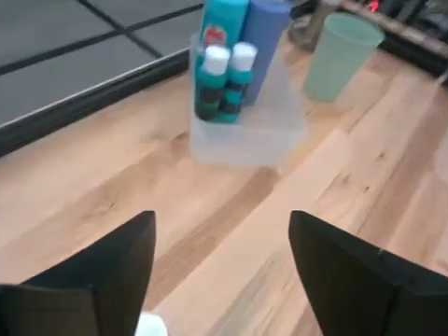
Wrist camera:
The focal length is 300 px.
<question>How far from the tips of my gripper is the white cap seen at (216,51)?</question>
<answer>Around 26.6 cm</answer>
